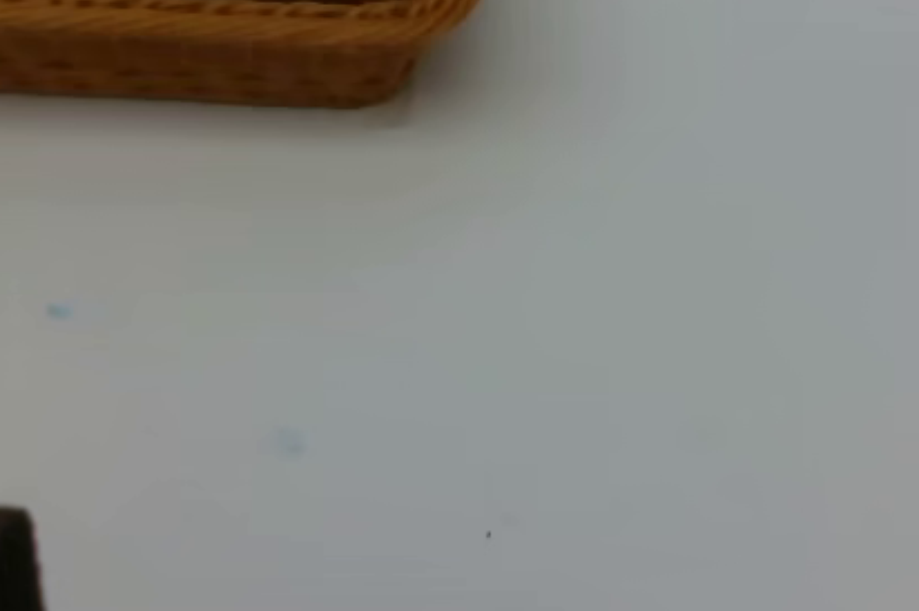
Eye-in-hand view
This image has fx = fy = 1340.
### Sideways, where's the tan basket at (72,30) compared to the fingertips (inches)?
left: 5.7in

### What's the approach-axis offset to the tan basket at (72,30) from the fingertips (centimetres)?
37.3cm

